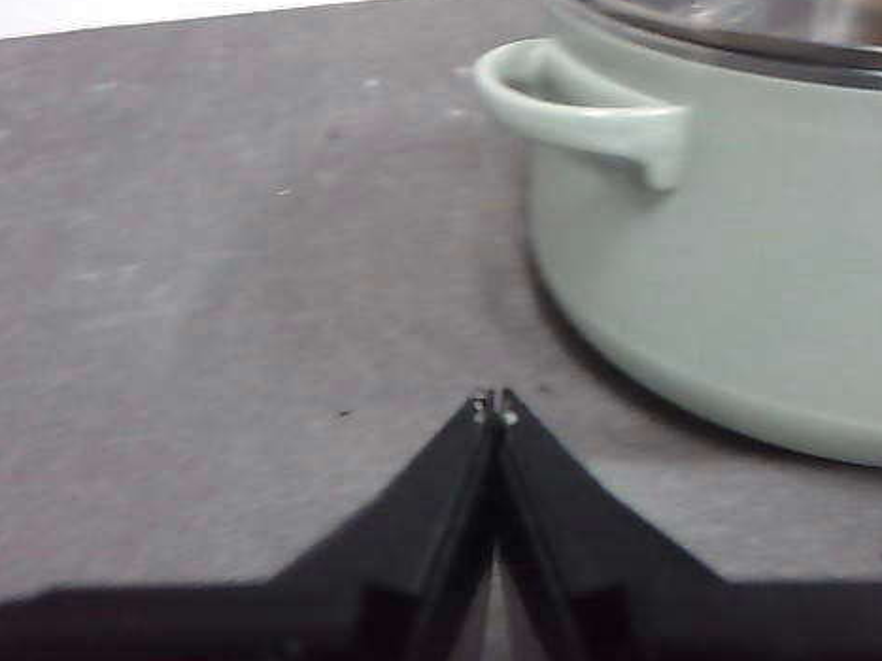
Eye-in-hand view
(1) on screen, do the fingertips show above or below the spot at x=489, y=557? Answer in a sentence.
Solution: In the 2D image, the fingertips are above the spot at x=489, y=557.
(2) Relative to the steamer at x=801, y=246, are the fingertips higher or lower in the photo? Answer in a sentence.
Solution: The fingertips are lower in the photo.
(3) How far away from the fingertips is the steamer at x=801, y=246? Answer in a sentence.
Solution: From the fingertips, the distance to the steamer at x=801, y=246 comes to 122 mm.
